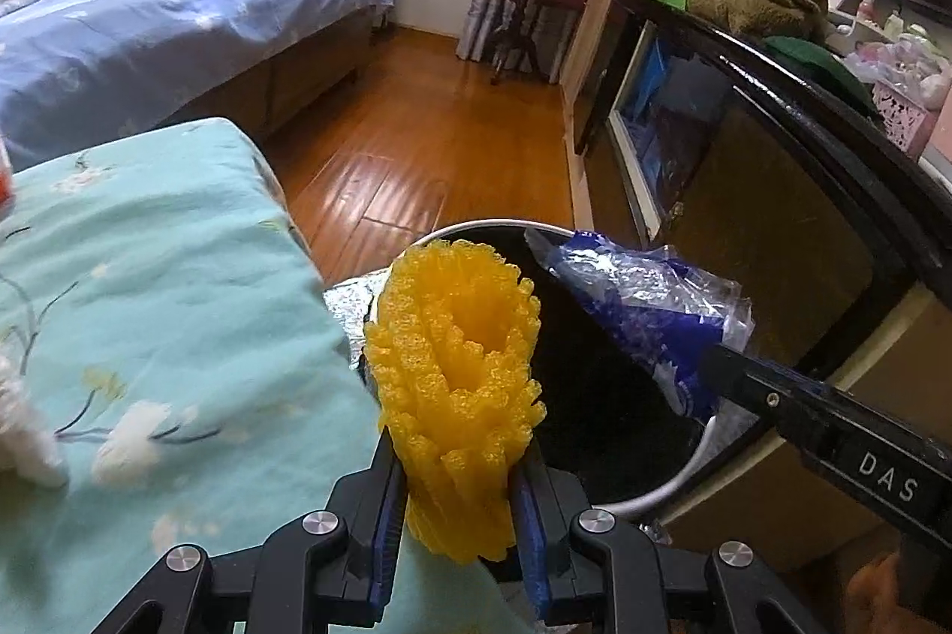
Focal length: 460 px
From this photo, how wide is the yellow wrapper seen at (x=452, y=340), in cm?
3.3 cm

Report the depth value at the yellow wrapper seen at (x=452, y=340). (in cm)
10.1 cm

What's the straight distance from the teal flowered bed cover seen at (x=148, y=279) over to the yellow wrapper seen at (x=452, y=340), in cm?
17.1 cm

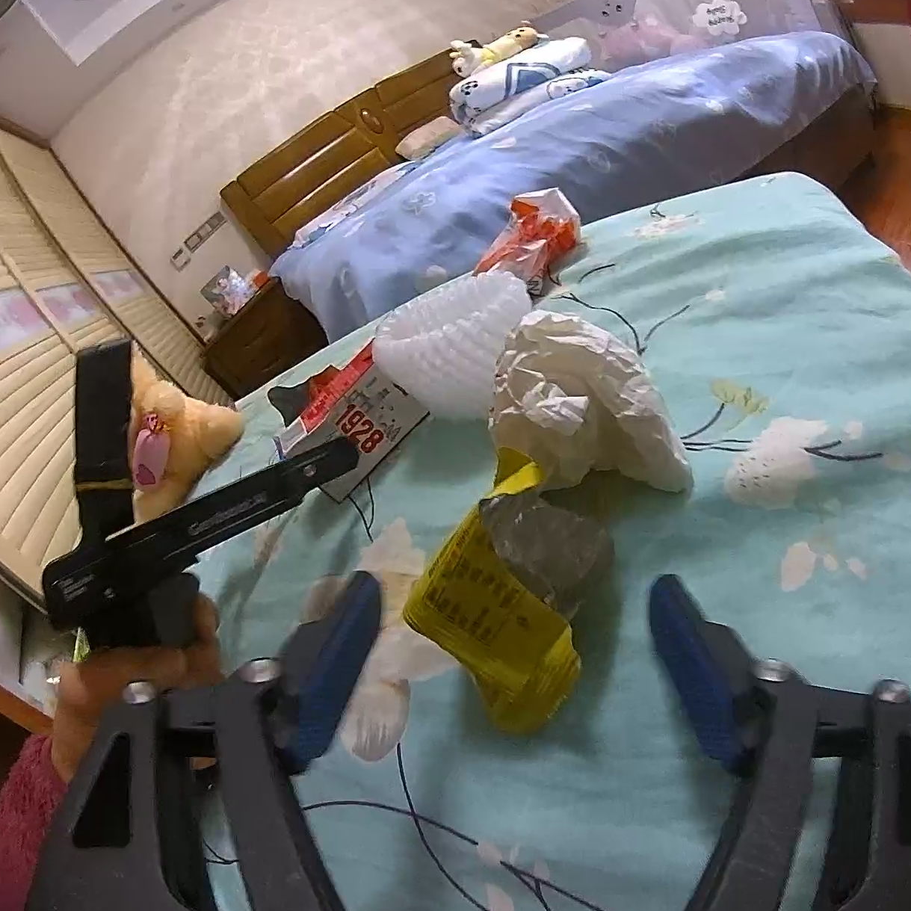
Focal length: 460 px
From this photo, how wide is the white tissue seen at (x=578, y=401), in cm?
5.1 cm

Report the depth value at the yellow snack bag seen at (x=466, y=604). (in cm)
10.5 cm

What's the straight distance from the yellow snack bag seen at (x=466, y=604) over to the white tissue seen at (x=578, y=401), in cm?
5.9 cm

